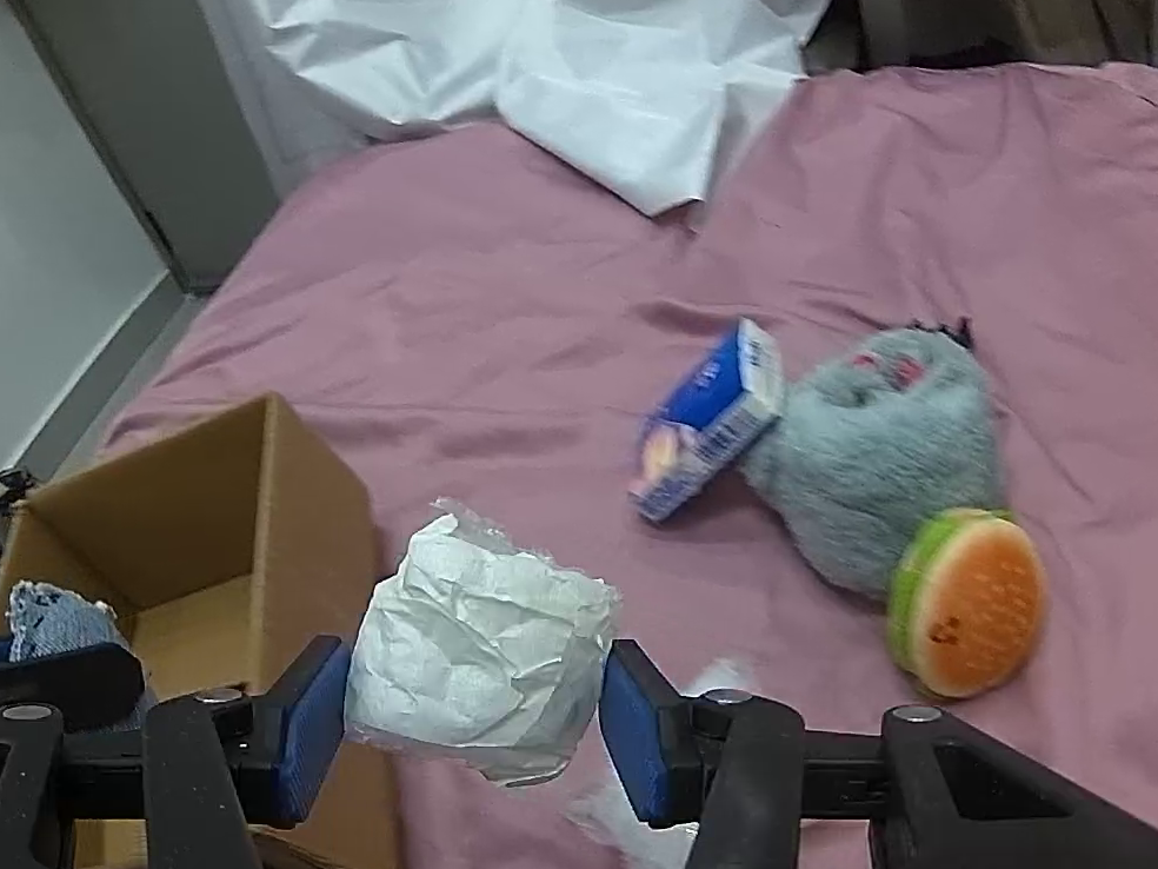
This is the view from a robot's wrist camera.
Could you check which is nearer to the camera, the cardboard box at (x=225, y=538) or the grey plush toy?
the grey plush toy
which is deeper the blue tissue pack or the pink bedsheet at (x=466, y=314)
the pink bedsheet
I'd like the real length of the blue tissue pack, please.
~8.1 cm
